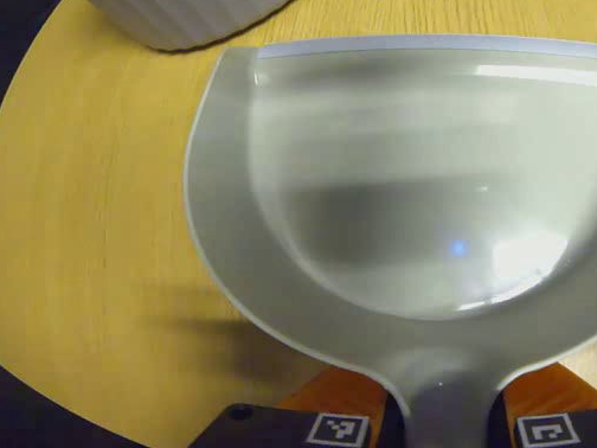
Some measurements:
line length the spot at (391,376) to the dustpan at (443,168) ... 10 centimetres.
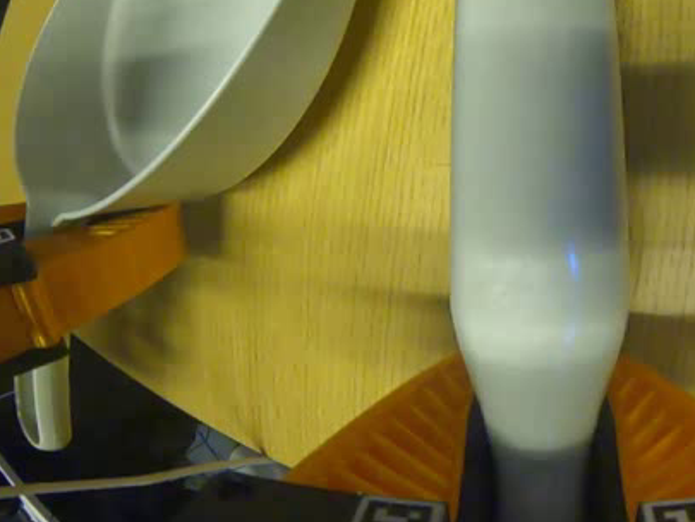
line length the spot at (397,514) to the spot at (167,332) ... 24 centimetres.
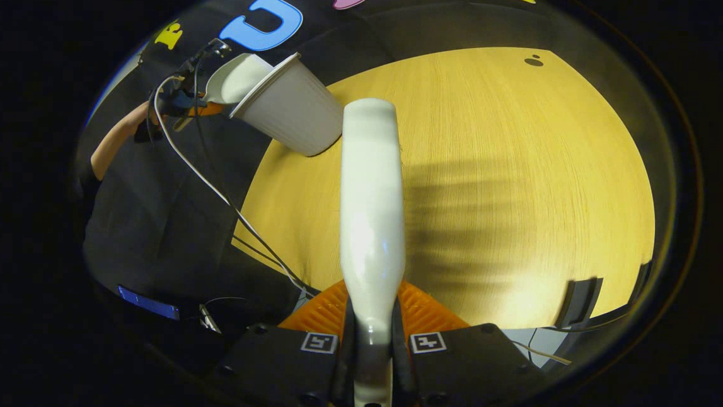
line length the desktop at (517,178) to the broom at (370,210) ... 25 centimetres.
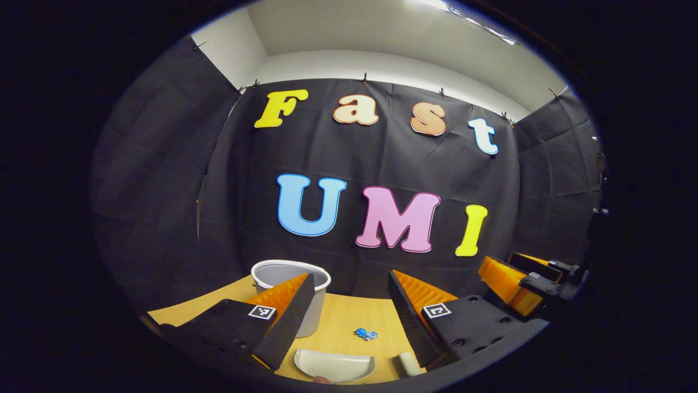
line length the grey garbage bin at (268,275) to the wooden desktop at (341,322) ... 33 centimetres.
